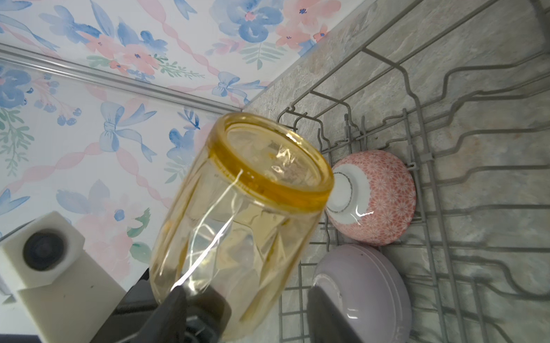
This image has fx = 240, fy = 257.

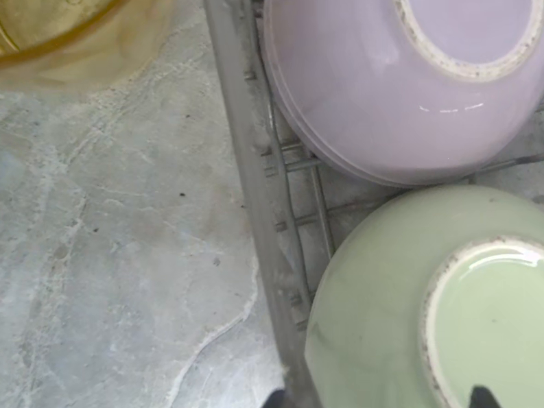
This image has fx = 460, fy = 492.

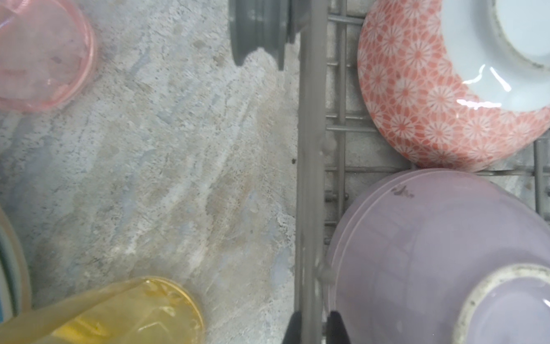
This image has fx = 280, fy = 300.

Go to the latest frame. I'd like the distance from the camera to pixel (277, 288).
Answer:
0.158 m
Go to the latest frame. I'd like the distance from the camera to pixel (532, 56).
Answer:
0.094 m
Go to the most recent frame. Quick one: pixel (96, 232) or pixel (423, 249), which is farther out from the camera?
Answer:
pixel (96, 232)
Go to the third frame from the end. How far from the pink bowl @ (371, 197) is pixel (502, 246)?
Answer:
0.104 m
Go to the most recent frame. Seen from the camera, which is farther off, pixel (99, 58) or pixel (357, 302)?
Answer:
pixel (99, 58)
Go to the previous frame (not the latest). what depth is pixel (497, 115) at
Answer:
0.128 m
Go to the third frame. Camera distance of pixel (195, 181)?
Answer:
0.161 m
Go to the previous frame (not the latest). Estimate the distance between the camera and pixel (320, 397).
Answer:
0.142 m
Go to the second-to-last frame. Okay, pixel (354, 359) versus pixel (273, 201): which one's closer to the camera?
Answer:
pixel (354, 359)
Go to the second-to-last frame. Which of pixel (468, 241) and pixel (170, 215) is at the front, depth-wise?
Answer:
pixel (468, 241)
